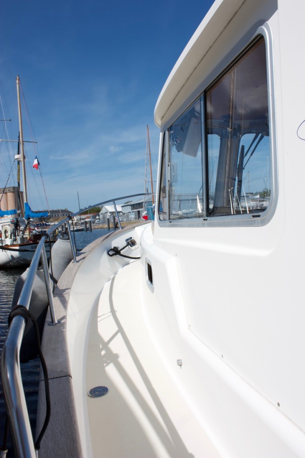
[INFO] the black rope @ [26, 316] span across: 0.01 m
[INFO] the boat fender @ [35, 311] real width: 0.20 m
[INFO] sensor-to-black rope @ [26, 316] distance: 1.10 m
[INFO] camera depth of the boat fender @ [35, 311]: 2.22 m
